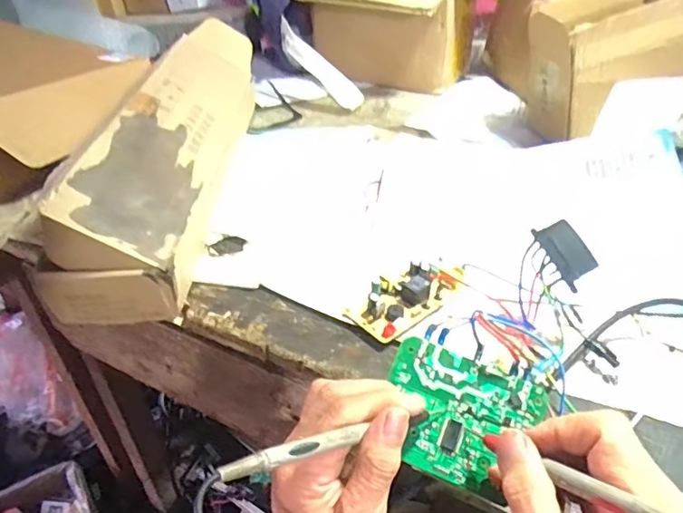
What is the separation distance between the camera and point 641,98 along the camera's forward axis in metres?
0.486

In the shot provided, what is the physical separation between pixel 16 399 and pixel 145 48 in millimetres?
799

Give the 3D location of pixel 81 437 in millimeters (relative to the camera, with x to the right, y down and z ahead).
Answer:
(-546, 380, 1109)

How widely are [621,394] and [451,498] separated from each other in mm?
175

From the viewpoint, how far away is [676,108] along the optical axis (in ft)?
1.583

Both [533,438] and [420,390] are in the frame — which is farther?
[420,390]

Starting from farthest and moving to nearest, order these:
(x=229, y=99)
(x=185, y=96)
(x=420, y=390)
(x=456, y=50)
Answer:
(x=456, y=50), (x=229, y=99), (x=185, y=96), (x=420, y=390)

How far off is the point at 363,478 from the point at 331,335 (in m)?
0.141

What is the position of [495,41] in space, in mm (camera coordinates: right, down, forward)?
(220, -309, 757)

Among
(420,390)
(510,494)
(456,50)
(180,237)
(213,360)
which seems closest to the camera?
(510,494)

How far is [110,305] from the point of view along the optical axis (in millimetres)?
409

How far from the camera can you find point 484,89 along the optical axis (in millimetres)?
719

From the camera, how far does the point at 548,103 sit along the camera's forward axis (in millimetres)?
593

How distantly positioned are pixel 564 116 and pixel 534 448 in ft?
1.387

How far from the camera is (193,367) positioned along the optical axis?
0.542 m

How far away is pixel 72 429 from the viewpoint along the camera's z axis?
1.114 m

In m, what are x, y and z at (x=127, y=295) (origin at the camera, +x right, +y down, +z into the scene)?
(-0.162, 0.030, 0.400)

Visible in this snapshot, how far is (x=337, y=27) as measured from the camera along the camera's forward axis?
2.489 feet

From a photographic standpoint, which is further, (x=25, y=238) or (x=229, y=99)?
(x=229, y=99)

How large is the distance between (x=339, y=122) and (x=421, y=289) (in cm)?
35.3

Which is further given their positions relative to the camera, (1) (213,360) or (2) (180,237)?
(1) (213,360)

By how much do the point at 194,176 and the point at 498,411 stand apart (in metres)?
0.335

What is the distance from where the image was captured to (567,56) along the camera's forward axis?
1.711 feet
